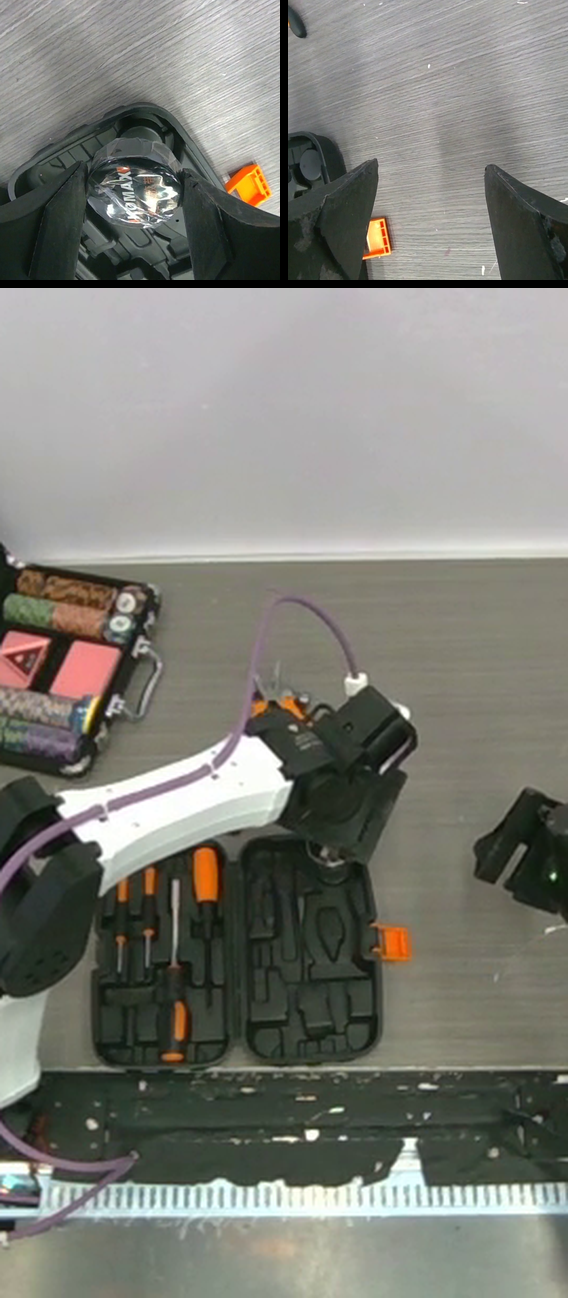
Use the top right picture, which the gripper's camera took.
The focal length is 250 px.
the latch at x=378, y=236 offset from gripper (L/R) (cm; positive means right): -6
